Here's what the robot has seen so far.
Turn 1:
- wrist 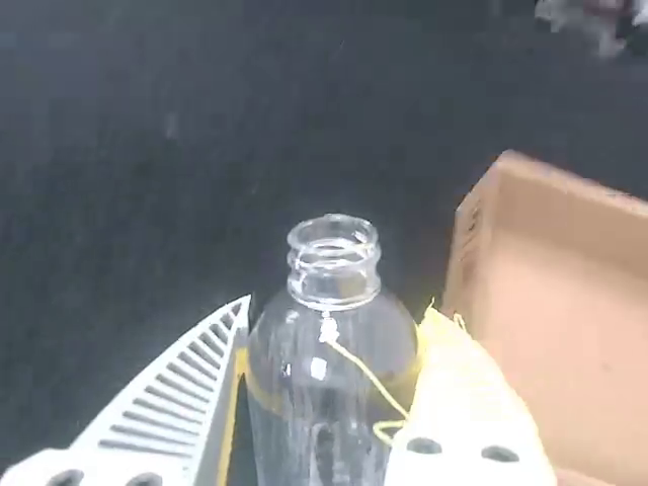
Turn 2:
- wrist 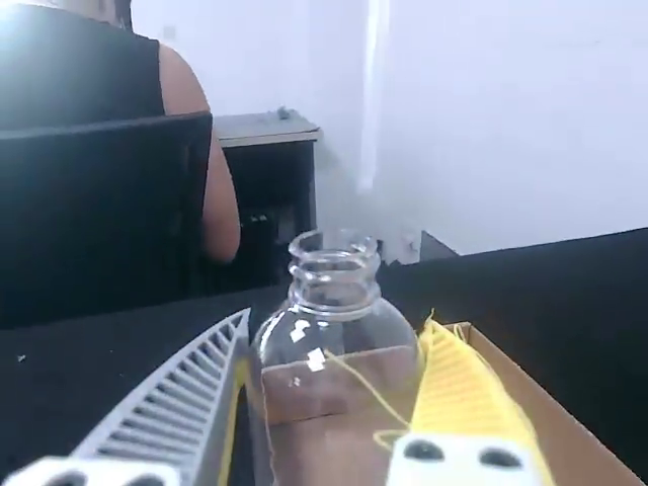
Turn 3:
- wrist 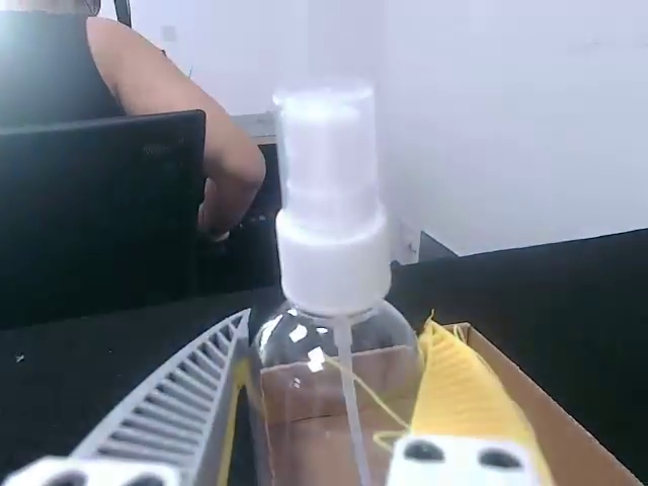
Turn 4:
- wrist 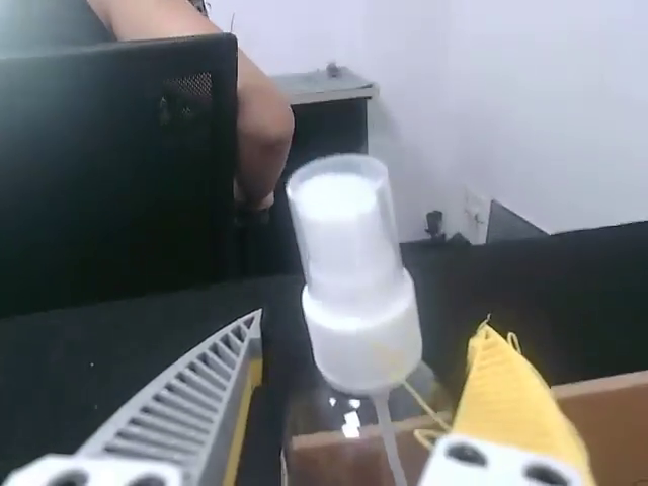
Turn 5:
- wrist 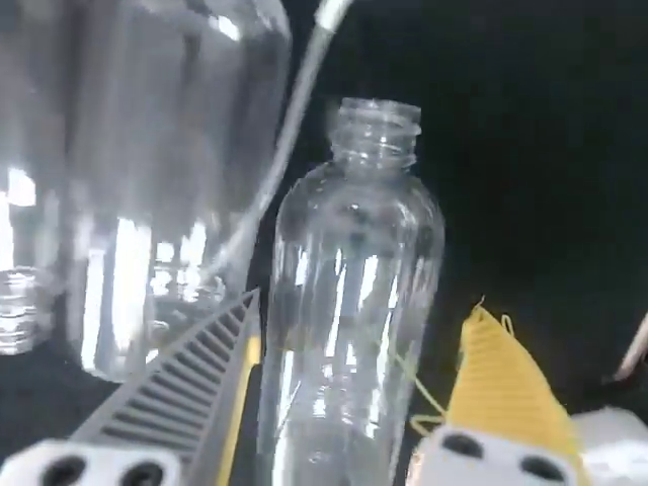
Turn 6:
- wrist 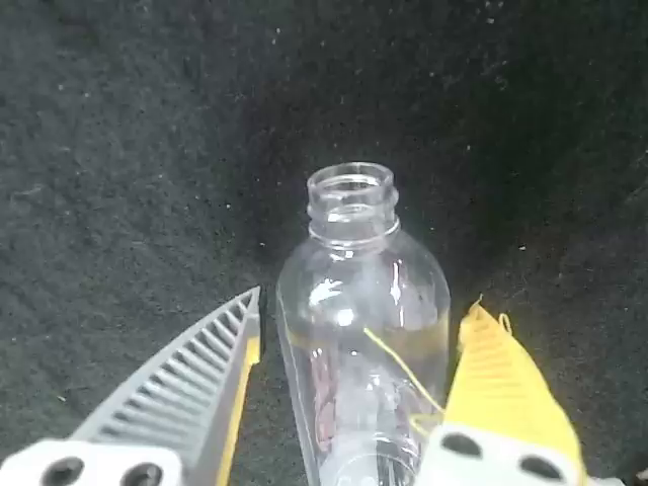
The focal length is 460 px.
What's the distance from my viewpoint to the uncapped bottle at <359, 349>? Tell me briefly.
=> The uncapped bottle at <359, 349> sits about 11 centimeters away.
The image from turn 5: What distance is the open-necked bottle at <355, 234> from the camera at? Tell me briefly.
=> That's 10 centimeters.
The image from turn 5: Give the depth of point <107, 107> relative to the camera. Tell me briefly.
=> Roughly 14 centimeters from the viewpoint.
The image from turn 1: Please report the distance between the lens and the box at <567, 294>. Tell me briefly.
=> Maybe 29 centimeters.
